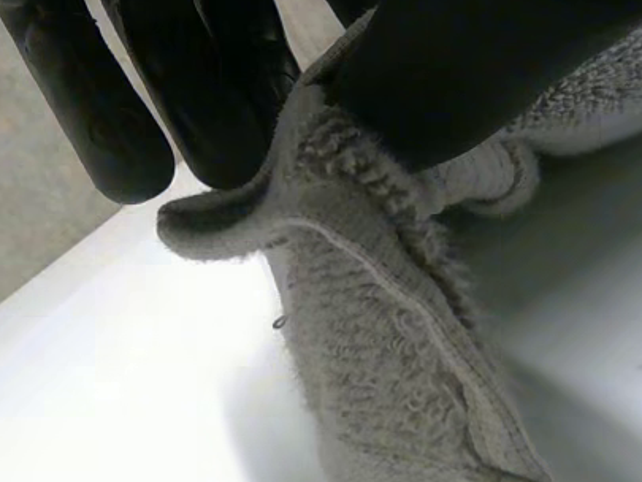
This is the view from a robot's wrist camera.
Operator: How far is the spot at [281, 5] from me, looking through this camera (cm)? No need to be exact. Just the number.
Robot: 67
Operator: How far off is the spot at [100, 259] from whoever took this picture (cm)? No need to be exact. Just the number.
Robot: 57
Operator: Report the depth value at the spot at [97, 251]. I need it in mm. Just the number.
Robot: 592
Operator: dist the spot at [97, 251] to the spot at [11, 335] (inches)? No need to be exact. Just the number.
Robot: 4
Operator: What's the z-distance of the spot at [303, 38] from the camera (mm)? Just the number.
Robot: 684
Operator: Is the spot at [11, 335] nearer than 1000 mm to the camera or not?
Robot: yes
